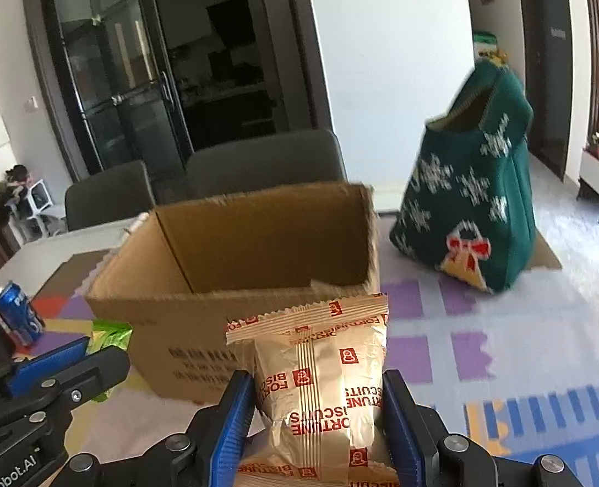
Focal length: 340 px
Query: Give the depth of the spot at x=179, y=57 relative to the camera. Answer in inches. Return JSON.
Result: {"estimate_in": 126.1}
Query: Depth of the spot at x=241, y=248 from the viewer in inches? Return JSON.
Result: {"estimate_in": 14.4}
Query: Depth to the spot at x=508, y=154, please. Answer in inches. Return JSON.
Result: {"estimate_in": 11.7}
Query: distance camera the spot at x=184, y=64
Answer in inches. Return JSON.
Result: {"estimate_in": 127.8}
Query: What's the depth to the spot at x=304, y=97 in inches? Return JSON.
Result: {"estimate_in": 58.3}
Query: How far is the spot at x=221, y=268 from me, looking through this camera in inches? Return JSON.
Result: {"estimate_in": 15.2}
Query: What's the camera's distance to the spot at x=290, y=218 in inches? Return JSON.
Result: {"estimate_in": 13.2}
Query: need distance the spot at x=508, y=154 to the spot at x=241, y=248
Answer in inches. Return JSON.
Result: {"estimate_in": 12.0}
